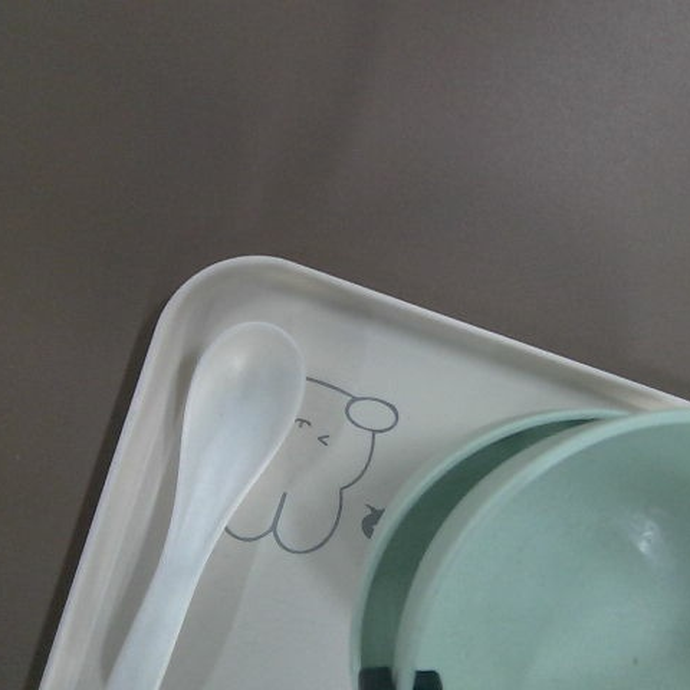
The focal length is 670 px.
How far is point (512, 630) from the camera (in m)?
0.197
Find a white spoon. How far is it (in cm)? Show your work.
Position in the image: (247, 377)
Opposite edges: (178, 636), (263, 324)
Size in the image = sqrt((263 - 178)^2 + (636 - 324)^2) = 323 px
Physical size ≈ 10.8 cm
Distance = focal length * physical size / size in the image = 670 * 10.8 / 323 = 22.4 cm
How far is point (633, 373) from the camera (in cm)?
25.4
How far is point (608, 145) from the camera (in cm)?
24.5
